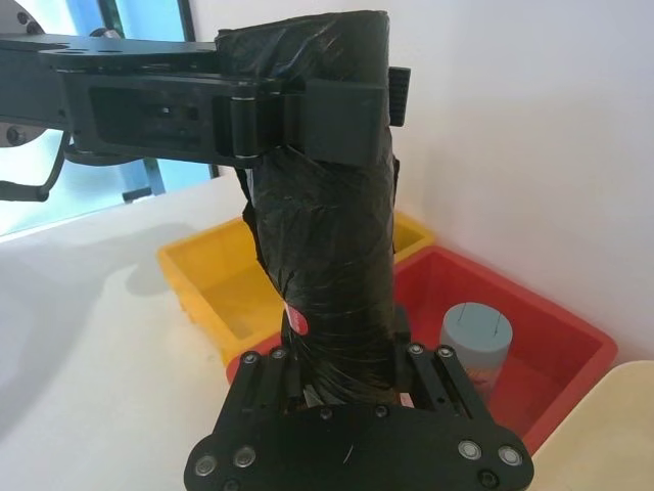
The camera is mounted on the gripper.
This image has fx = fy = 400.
Prompt: Find the depth of the spot at pixel (166, 113). Tell me briefly.
Response: I'd estimate 94 mm.

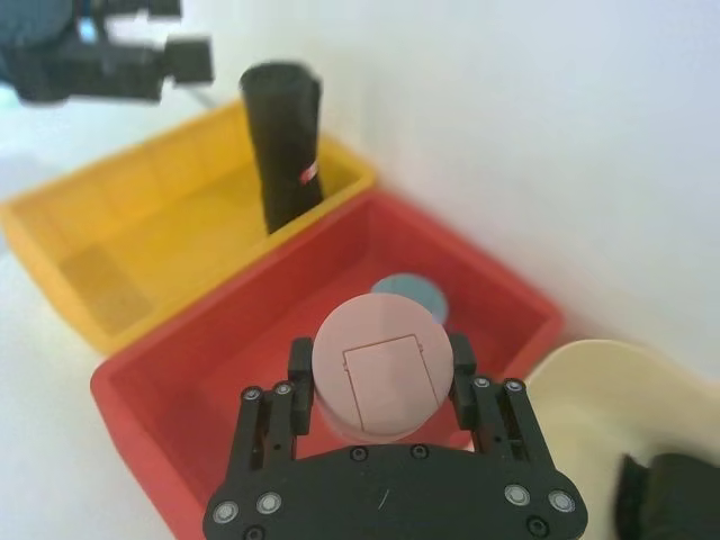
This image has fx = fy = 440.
Prompt: Find the depth of the spot at pixel (189, 282). Tell me briefly.
Response: I'd estimate 374 mm.

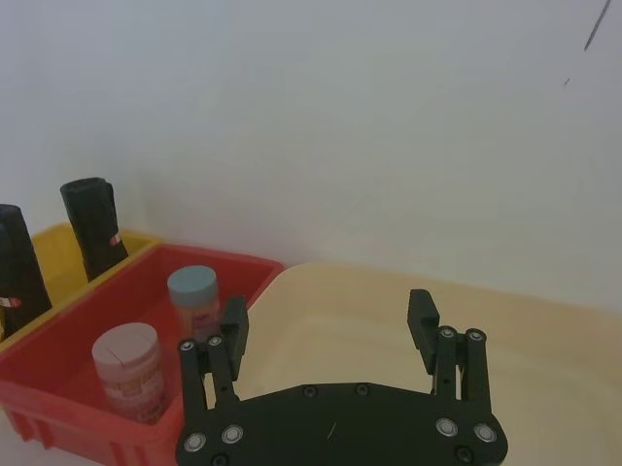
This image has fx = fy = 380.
Prompt: Find the depth of the spot at pixel (147, 135). Tell me briefly.
Response: I'd estimate 470 mm.

